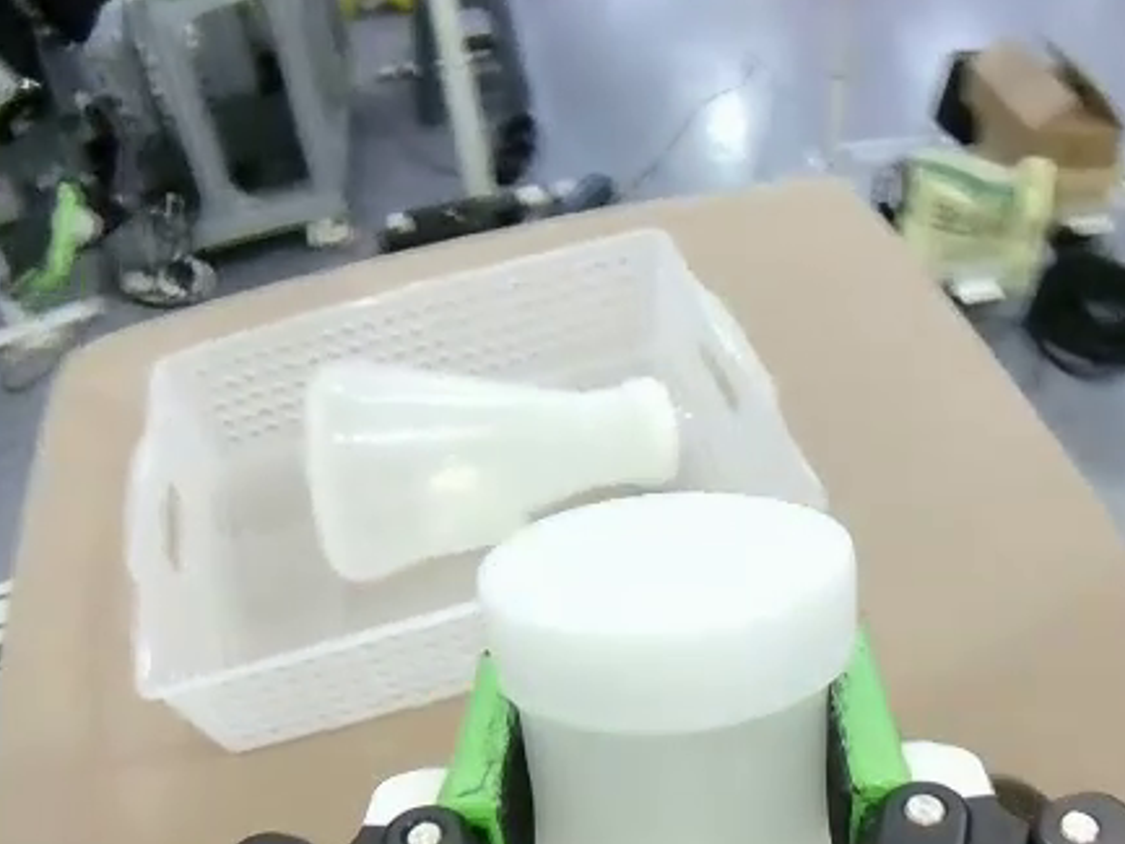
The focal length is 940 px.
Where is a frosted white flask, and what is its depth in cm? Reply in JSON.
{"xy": [429, 463], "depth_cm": 40.4}
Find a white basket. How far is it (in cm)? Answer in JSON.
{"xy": [227, 637], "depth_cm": 41.1}
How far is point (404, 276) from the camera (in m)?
0.610
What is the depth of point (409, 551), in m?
0.421
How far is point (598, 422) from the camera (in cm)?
43.0
